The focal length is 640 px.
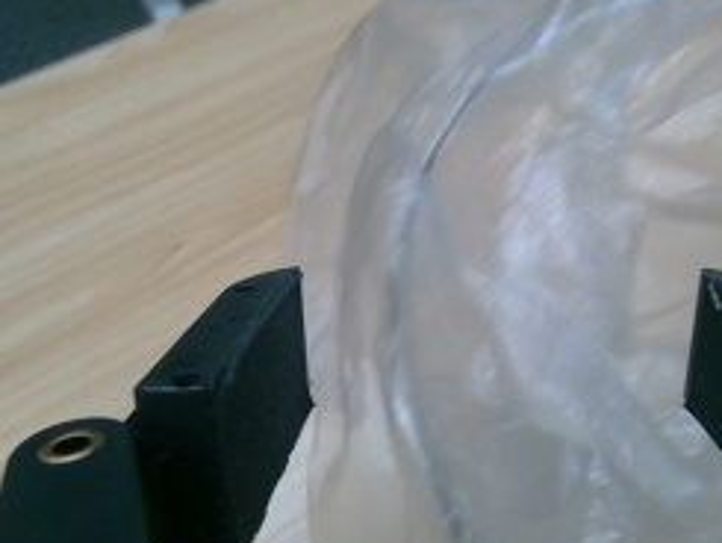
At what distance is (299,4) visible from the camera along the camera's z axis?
41.5cm

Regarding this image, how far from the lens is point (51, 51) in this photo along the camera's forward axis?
1559mm

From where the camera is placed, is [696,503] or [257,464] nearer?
[257,464]

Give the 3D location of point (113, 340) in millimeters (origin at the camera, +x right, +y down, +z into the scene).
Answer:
(-107, 30, 292)

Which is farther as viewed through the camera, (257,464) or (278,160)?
(278,160)

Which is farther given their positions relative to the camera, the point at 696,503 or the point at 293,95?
the point at 293,95

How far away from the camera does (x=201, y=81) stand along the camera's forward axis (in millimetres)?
385

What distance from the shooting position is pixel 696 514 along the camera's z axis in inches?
8.36

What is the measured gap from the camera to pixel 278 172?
0.335 metres

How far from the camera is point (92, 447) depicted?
6.7 centimetres

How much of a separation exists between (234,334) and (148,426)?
0.015 m

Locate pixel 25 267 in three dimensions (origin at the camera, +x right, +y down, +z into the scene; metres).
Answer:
(-0.159, -0.002, 0.323)

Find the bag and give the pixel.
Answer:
(505, 290)

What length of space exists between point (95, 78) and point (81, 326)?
0.572 feet

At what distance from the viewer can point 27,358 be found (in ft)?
0.962

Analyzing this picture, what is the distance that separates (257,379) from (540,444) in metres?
0.177

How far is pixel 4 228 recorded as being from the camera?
13.35 inches
